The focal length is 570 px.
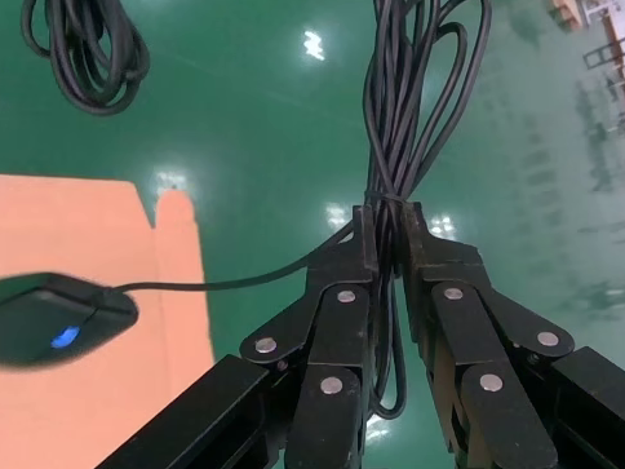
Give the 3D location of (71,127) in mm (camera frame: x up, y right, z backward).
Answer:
(117, -260, -628)

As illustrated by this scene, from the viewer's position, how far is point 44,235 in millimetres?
497

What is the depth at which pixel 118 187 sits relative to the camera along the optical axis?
0.56 meters

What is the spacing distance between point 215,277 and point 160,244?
0.526 ft

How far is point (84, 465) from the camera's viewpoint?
477 mm

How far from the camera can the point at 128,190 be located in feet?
1.86

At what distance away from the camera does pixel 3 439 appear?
440 mm

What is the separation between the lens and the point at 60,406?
0.47 metres

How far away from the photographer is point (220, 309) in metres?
0.70

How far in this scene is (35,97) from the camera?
0.60m

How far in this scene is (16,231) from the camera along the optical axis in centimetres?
48.1

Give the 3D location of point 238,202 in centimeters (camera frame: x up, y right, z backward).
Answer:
(4.6, -10.1, -79.4)

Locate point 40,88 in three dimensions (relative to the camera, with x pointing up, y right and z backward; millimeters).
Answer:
(155, -286, -610)
